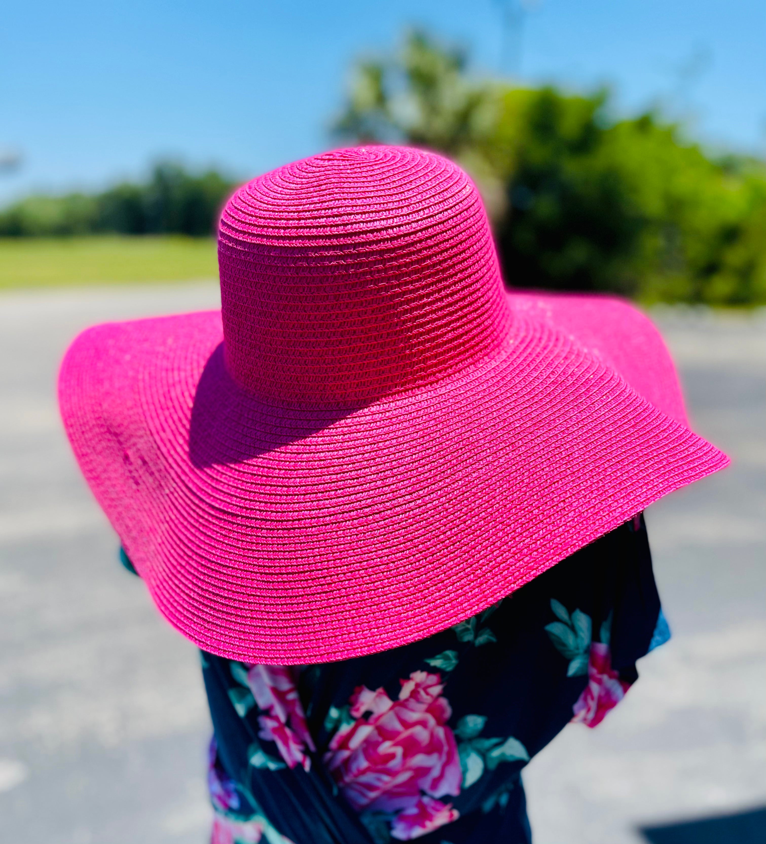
what is distance of the hat crown near [358, 277] to the camera
Reply in plain English.
It's roughly 30.0 inches from the lens.
Distance between the spot at [511, 436] and the hat crown near [358, 277] please
Reply in plain English.
~5.8 inches
Report the depth value at the fuchsia floppy sun hat near [368, 419]. Reply in plain English.
Roughly 31.6 inches from the viewpoint.
What's the distance to the spot at [616, 489] from the camera position? Reply in plain English.
About 30.5 inches from the camera.
Estimate the camera's range to the spot at [511, 436]. Reply in plain English.
About 31.4 inches.
